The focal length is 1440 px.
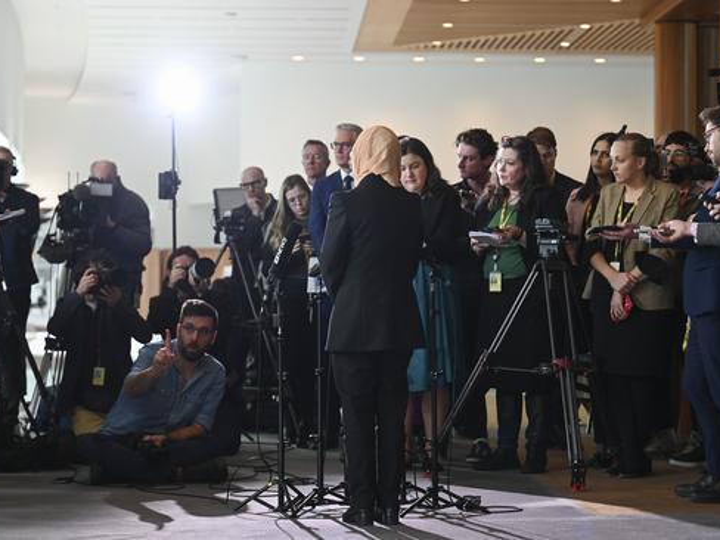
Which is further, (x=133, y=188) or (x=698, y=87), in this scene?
(x=133, y=188)

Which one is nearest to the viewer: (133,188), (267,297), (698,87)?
(267,297)

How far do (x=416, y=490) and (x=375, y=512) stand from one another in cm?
51

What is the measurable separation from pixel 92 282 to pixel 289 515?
236 centimetres

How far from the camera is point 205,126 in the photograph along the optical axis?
22318mm

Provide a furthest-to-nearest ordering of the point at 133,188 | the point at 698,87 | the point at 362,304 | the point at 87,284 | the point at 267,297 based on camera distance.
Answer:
1. the point at 133,188
2. the point at 698,87
3. the point at 87,284
4. the point at 267,297
5. the point at 362,304

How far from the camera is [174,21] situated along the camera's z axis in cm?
1467

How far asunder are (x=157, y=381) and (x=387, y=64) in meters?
10.7

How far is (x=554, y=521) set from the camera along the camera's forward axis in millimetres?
5180

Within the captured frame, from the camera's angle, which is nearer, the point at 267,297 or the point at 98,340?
the point at 267,297

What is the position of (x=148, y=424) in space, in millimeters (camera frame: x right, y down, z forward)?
(-966, 704, 6560)

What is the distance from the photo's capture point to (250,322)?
290 inches

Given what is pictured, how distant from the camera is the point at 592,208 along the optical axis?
6688mm

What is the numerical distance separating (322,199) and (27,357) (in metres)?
1.73

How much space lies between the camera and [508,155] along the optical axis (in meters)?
6.60

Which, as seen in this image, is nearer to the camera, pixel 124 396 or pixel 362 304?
pixel 362 304

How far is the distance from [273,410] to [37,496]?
275cm

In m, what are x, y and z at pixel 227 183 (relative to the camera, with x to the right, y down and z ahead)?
(-2.05, -1.34, 22.31)

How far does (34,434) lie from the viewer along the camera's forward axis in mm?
7766

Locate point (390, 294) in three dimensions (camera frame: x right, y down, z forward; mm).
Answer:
(106, 85, 5041)

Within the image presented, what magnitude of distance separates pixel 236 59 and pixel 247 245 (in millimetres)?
8671

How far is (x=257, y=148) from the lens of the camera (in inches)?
662

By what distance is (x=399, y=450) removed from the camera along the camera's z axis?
5103 millimetres
